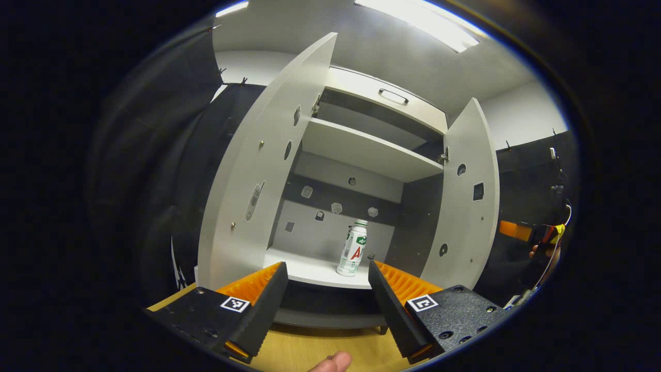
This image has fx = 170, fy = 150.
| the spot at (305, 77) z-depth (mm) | 216 |
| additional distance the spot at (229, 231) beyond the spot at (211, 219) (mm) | 28 |
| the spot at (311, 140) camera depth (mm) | 562 |
